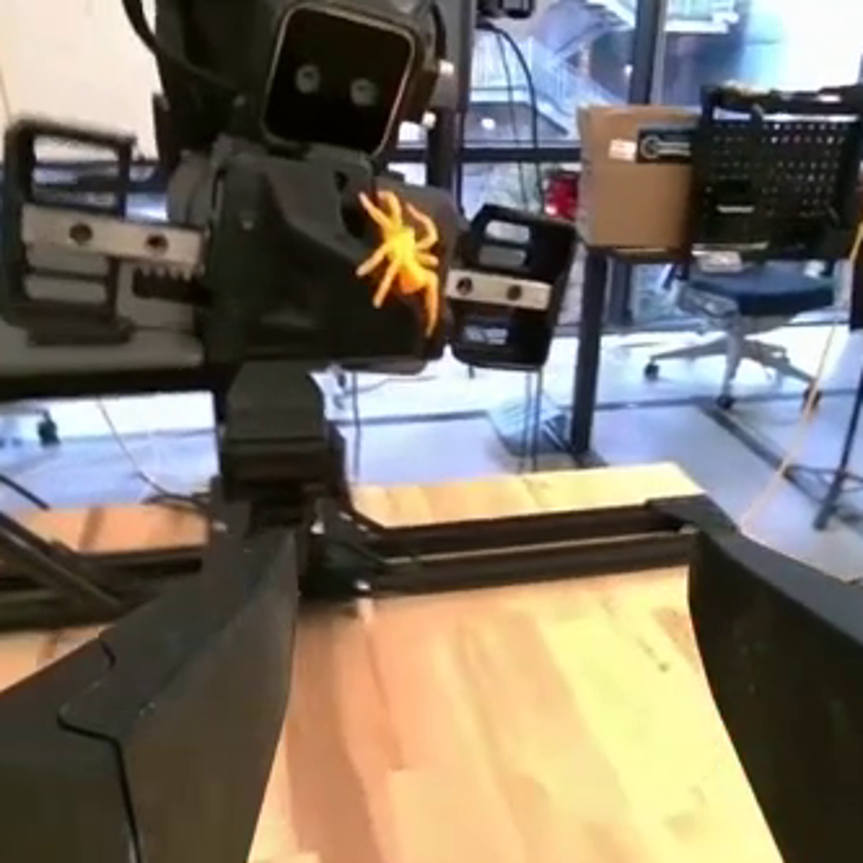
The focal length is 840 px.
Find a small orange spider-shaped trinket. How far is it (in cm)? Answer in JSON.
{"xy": [405, 255], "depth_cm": 21.1}
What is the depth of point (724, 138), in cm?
212.2
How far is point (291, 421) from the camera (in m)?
0.583
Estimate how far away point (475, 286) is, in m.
0.293
